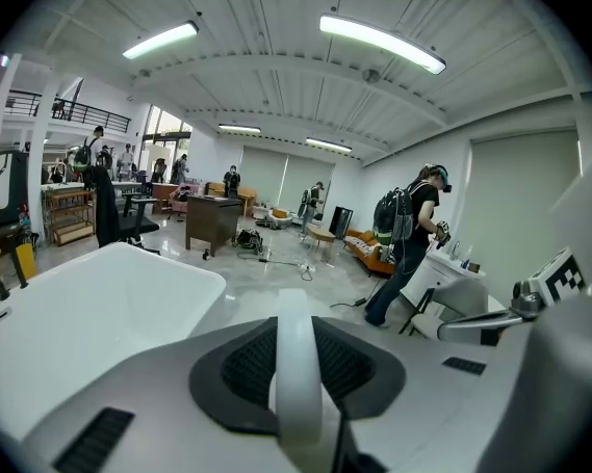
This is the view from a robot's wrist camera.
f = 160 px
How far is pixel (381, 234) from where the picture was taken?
Approximately 112cm.
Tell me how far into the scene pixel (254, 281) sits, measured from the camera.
It's roughly 163cm from the lens.
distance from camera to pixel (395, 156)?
325cm.
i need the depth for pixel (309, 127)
Pixel (309, 127) sits about 326cm away.
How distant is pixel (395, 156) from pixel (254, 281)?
Approximately 412cm.
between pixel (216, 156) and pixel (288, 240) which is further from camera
Pixel (216, 156) sits farther back.
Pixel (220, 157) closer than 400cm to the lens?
No
